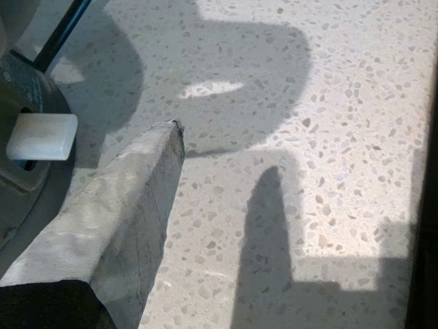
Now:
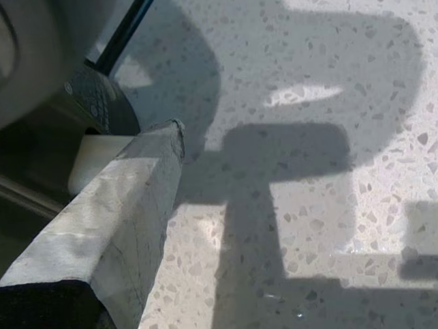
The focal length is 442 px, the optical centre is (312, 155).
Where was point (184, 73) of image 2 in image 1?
[112, 71]
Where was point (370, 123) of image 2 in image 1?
[265, 111]
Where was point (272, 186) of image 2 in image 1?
[183, 161]
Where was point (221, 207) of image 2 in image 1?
hidden
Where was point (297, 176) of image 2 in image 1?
[204, 153]
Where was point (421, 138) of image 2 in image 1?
[305, 122]
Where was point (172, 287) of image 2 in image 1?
hidden
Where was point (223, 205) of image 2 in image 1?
hidden
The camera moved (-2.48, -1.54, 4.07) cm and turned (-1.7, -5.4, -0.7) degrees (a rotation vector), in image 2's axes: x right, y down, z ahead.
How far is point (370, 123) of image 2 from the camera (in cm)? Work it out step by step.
Match in image 1: (265, 111)
Lens distortion: small
Without the rotation = (265, 111) rotated by (1.7, 5.4, 0.7) degrees = (307, 98)
Shift in x = 307 - 370 = -63 px
Pixels from centre = 307 - 312 = -5 px
Depth = (focal length * move right - pixels from centre * move ahead) / shift = (442 * (-2.48) - (-5) * 4.07) / (-63) = (-1096.16 - (-20.35)) / (-63) = -1075.81 / (-63) = 17.1 cm
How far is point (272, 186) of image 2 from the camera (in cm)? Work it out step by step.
Match in image 1: (183, 161)
Lens distortion: small
Without the rotation = (183, 161) rotated by (1.7, 5.4, 0.7) degrees = (227, 147)
Shift in x = 227 - 272 = -45 px
Pixels from centre = 227 - 312 = -85 px
Depth = (focal length * move right - pixels from centre * move ahead) / shift = (442 * (-2.48) - (-85) * 4.07) / (-45) = (-1096.16 - (-345.95)) / (-45) = -750.21 / (-45) = 16.7 cm
